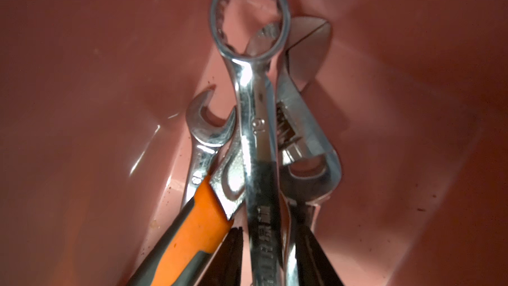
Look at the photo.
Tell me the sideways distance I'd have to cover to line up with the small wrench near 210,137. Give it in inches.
left 1.1

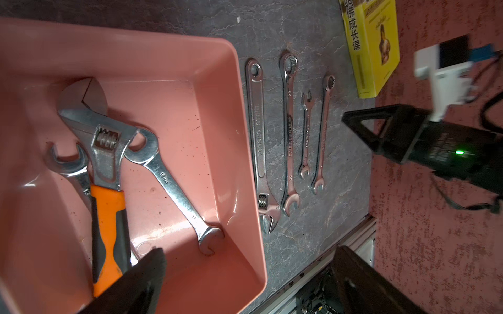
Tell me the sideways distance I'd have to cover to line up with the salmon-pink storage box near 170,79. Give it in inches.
left 3.4

